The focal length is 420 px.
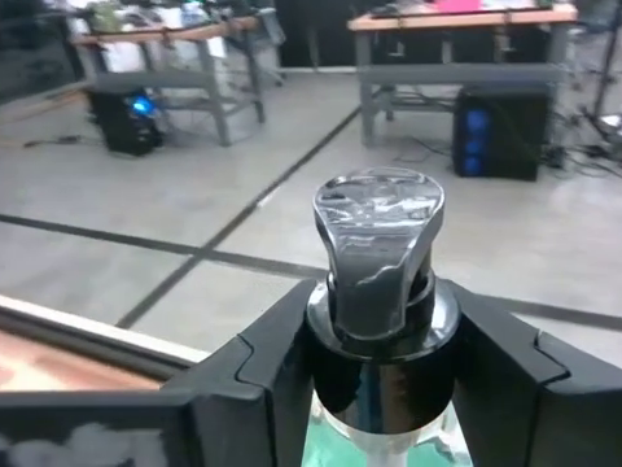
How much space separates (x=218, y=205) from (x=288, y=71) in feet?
10.704

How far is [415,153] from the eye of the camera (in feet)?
9.010

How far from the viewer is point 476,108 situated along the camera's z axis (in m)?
2.148

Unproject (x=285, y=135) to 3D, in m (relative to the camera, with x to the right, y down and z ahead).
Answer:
(-0.193, -0.773, 3.351)

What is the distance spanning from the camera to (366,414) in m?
0.082

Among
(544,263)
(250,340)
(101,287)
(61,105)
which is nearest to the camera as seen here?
(250,340)

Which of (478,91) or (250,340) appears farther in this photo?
(478,91)

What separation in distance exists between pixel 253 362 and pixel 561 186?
252.7cm

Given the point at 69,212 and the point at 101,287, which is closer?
the point at 101,287

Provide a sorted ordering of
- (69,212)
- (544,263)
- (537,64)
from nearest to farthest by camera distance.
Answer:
(544,263), (537,64), (69,212)

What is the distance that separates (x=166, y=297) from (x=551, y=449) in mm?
1911

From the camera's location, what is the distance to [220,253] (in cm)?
208.1

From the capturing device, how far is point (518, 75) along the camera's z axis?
7.271 ft

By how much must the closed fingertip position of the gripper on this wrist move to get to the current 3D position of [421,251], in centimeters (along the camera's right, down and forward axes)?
(0.1, -1.5, -3.3)

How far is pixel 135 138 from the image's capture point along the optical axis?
332.1 cm

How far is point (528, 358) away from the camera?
0.063 m

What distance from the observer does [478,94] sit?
2.113 metres

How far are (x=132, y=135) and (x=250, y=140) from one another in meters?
0.890

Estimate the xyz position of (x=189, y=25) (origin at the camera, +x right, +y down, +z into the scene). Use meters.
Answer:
(-0.863, -1.492, 3.072)

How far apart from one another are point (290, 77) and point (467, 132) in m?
3.242

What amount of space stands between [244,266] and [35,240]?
4.213 feet

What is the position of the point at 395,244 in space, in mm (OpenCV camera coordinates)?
(15, 2, 73)

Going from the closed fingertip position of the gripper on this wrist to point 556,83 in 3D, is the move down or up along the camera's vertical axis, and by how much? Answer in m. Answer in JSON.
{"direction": "up", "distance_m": 0.812}

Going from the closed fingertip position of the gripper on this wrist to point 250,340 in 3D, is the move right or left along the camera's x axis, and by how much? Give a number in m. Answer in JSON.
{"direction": "left", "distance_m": 0.029}

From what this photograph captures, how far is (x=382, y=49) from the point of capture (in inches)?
102.20

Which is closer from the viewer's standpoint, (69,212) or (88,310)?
(88,310)

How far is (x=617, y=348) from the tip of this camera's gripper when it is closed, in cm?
156.7
